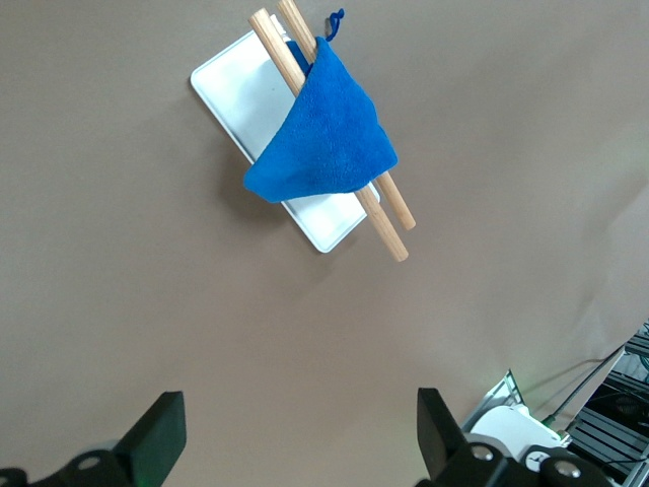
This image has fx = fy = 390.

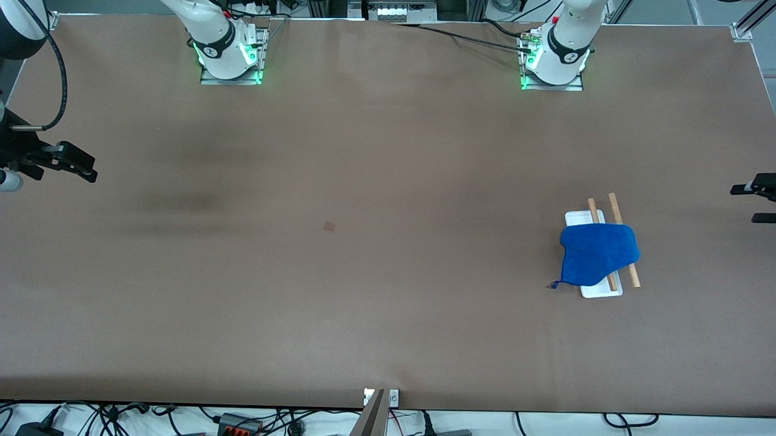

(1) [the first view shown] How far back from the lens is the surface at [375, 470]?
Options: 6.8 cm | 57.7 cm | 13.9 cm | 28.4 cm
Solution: 57.7 cm
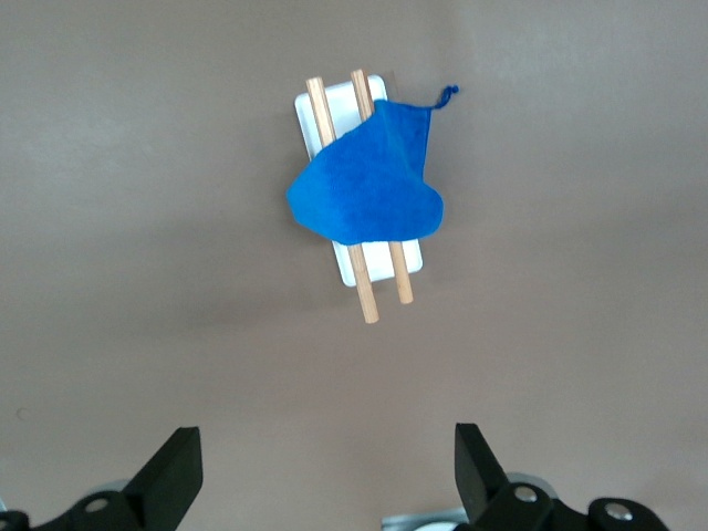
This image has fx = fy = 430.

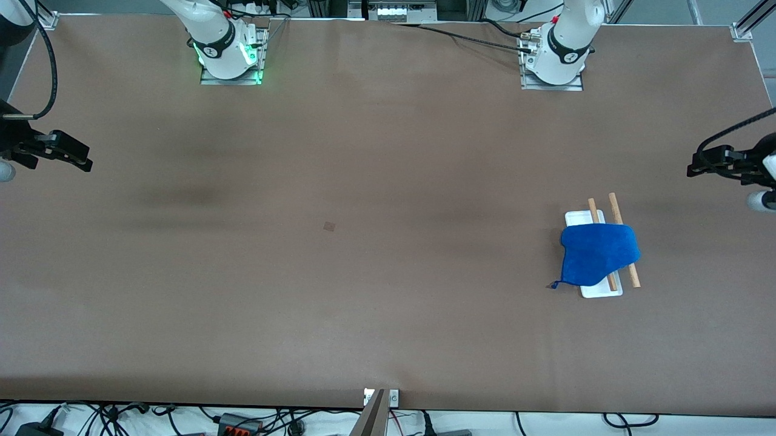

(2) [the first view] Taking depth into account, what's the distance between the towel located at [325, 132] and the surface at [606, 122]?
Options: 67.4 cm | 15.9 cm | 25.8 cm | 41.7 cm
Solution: 67.4 cm
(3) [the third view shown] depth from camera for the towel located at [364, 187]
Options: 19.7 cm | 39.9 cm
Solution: 39.9 cm
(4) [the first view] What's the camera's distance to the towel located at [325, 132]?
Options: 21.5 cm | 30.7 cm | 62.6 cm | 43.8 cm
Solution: 30.7 cm
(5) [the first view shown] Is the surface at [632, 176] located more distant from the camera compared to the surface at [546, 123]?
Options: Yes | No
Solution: Yes
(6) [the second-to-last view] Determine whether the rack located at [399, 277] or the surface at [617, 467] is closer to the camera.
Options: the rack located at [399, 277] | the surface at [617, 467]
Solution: the rack located at [399, 277]
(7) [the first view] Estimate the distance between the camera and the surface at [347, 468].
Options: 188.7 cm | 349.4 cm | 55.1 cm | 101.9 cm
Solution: 55.1 cm
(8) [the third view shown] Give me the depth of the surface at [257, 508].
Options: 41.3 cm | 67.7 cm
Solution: 67.7 cm
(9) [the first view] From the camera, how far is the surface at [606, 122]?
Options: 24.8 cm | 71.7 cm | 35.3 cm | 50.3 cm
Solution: 71.7 cm
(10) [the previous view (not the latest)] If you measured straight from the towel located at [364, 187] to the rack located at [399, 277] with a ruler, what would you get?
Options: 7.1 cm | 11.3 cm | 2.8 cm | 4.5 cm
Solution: 11.3 cm
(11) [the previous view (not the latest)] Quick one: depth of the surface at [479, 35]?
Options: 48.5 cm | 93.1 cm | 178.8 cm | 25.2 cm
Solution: 48.5 cm
